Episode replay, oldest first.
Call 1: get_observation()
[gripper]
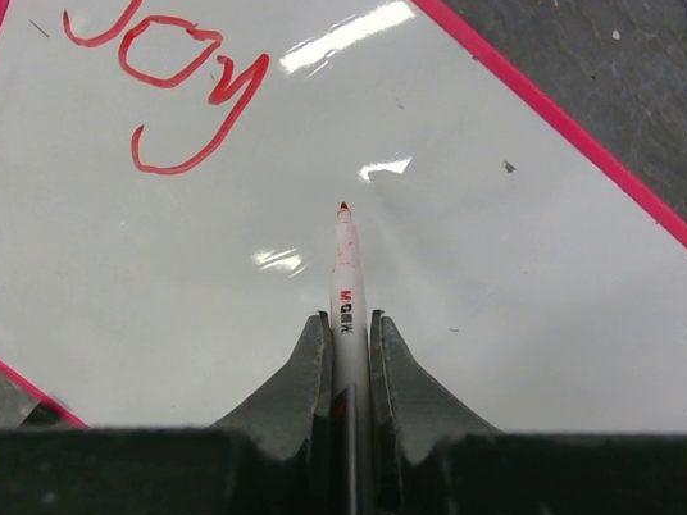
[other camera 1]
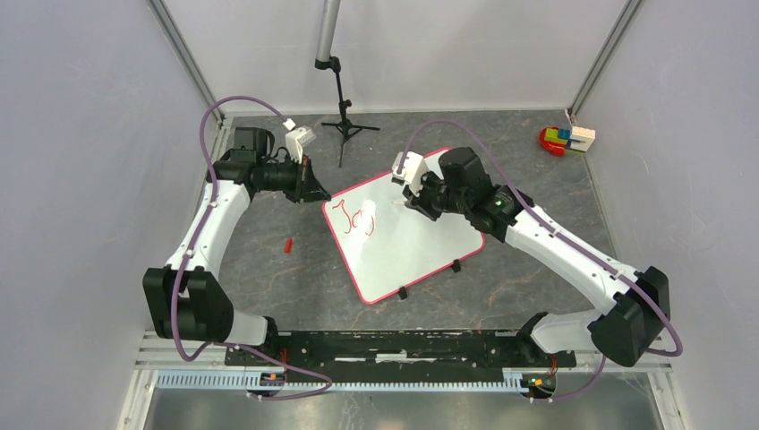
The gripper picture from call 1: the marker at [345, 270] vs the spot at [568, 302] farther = the spot at [568, 302]
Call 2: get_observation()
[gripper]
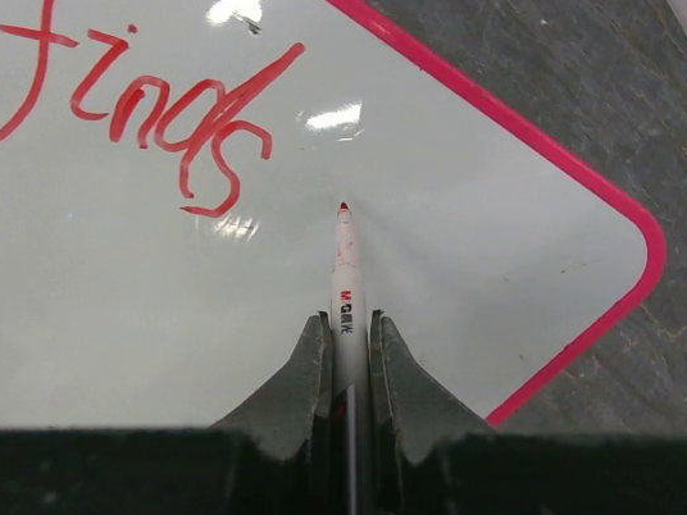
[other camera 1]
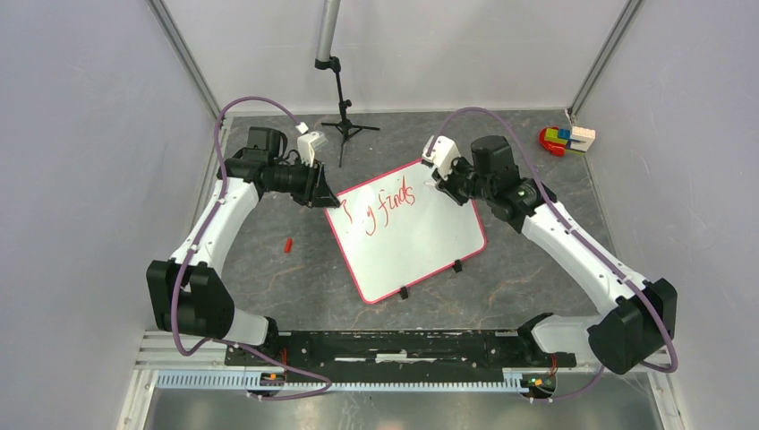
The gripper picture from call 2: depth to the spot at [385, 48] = 0.172m
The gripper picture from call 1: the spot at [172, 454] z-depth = 0.035m
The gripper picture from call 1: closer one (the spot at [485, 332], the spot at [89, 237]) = the spot at [485, 332]
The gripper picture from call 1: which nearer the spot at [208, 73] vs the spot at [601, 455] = the spot at [601, 455]
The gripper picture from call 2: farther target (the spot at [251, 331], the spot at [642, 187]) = the spot at [642, 187]
